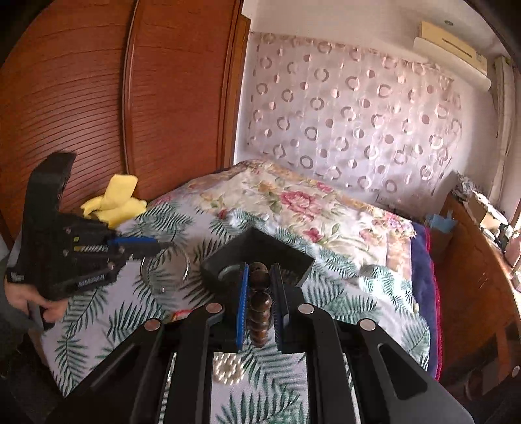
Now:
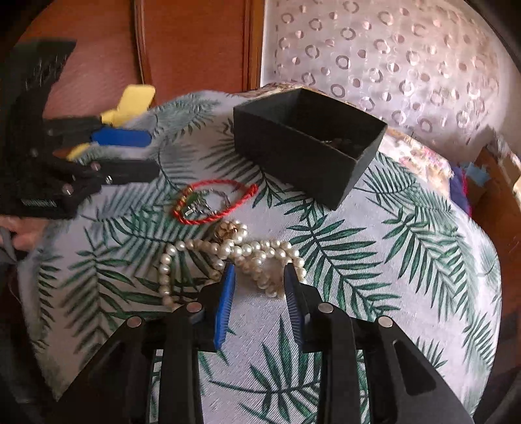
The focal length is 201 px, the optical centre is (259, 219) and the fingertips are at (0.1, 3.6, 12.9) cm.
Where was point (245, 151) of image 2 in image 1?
[208, 287]
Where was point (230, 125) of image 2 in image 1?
[199, 254]
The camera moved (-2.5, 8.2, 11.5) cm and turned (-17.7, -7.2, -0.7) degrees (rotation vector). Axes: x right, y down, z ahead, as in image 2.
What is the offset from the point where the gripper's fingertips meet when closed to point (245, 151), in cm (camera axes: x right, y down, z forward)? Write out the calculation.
Same point in image 1: (208, 287)
Lens distortion: too large to triangulate
Depth by eye ~ 20.3 cm
Right of the camera ~ -1.5 cm
Down from the camera ~ -7.2 cm
From the fingertips = (right, down, depth) - fingertips = (-1.5, -7.2, 20.3) - (0.1, 3.6, 12.9) = (-1.6, -10.8, 7.4) cm
Would the fingertips close on that exact spot? no
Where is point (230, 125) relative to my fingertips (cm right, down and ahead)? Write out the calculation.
Same point in image 1: (199, 254)
Lens distortion: too large to triangulate
Depth by eye ~ 26.2 cm
Right of the camera ~ -4.1 cm
Down from the camera ~ -13.5 cm
From the fingertips = (right, down, depth) - fingertips = (-4.1, -13.5, 26.2) - (0.1, 3.6, 12.9) = (-4.2, -17.1, 13.3) cm
Would the fingertips close on that exact spot? no
